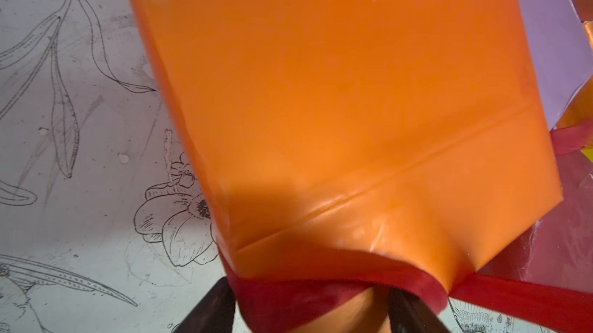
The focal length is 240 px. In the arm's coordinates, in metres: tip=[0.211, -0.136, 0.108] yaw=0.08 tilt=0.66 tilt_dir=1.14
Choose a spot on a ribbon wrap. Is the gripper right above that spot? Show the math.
Ribbon wrap: at (298, 302)
Spot straight below the gripper: (313, 292)
Error right in the image ~ -0.011 m
Error up in the image ~ 0.004 m
Image right, in the arm's axes = (cos(yaw), sin(yaw)) = (cos(0.08), sin(0.08)) = (0.997, 0.080)
Image up, in the arm's axes = (-sin(yaw), cos(yaw)) = (-0.080, 0.997)
Move = error right * image right + error up * image up = -0.011 * (0.997, 0.080) + 0.004 * (-0.080, 0.997) = (-0.011, 0.003) m
New position = tip + move = (0.211, -0.136) + (-0.011, 0.003) = (0.200, -0.133) m
Length of the move = sqrt((-0.011)**2 + 0.003**2) = 0.011 m
Lined up (within 0.02 m)? 0.011 < 0.02, so yes
